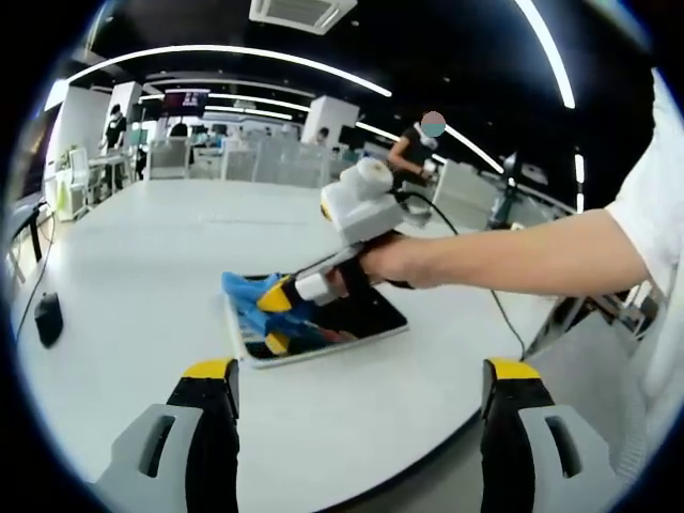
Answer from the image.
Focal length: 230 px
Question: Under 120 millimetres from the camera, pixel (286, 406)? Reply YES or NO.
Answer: NO

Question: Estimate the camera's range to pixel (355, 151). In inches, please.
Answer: 164.4 inches

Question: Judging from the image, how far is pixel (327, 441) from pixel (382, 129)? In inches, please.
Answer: 220.0 inches

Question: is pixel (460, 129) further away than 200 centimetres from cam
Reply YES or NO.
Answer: YES

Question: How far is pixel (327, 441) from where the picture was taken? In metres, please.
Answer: 0.143 metres

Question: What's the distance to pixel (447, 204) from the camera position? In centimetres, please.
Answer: 120.4 centimetres

